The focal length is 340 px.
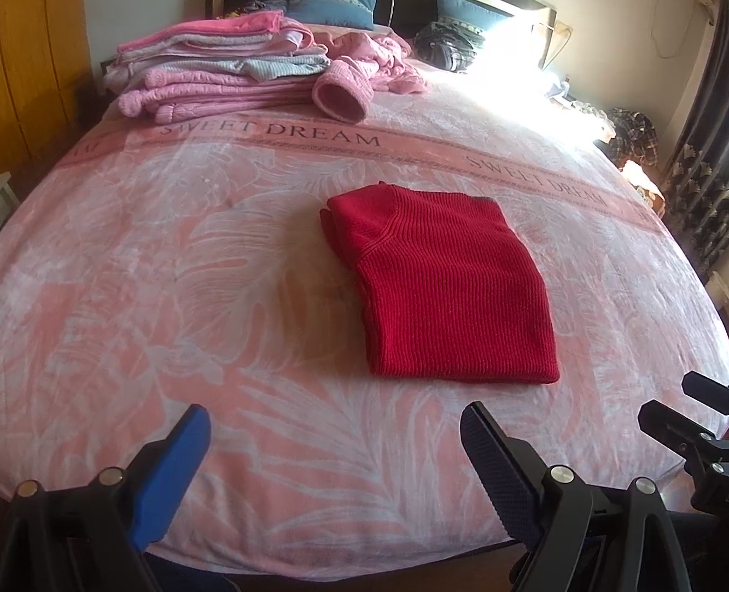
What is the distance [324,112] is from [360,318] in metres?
0.501

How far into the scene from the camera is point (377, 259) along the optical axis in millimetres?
322

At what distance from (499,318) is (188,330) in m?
0.303

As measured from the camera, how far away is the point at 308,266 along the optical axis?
0.348m

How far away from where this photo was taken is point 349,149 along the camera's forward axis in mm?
527

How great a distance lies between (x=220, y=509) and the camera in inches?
7.57

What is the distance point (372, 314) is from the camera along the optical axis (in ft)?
0.958

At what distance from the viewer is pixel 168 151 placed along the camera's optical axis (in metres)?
0.456

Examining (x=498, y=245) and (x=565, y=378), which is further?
(x=498, y=245)

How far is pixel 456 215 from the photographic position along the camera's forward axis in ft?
1.381

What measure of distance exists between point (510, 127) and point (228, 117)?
2.438 feet

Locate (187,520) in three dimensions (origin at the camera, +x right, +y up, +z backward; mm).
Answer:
(-127, -166, -181)

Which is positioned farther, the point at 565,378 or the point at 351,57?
the point at 351,57

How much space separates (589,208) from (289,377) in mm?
714

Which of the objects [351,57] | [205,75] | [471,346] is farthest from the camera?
[351,57]

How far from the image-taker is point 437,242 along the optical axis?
36.9 centimetres

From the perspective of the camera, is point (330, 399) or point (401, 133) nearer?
point (330, 399)

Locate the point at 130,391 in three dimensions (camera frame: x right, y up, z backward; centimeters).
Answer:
(-19.9, -8.1, -22.8)

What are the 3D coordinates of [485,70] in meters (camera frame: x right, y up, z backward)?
(0.580, 1.037, -1.217)

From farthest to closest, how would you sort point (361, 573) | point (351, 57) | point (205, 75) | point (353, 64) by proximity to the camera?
1. point (351, 57)
2. point (353, 64)
3. point (205, 75)
4. point (361, 573)

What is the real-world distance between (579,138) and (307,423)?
1381 mm

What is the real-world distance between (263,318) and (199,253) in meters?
0.114

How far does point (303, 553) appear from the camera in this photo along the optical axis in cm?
19.2
